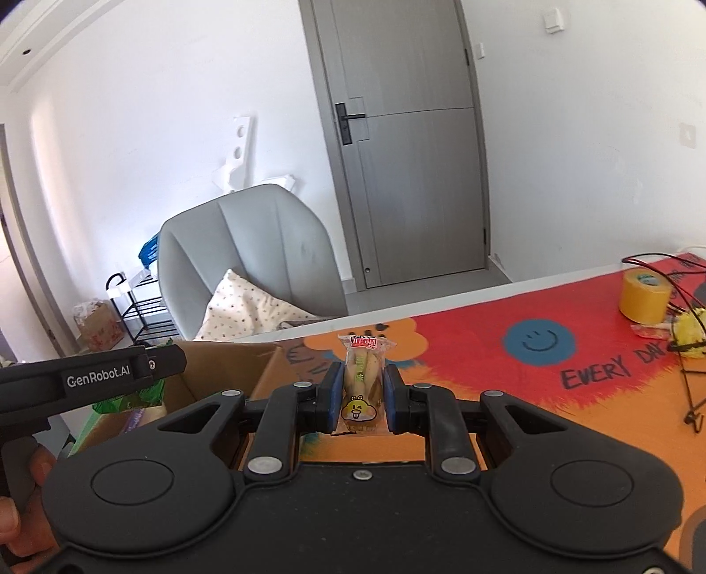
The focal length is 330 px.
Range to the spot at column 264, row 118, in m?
Looks like 1.5 m.
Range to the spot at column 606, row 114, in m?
Looks like 0.6 m.
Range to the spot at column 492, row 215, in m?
Looks like 1.8 m.
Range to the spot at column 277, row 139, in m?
Looks like 1.6 m.
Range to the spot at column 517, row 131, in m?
Looks like 1.2 m.
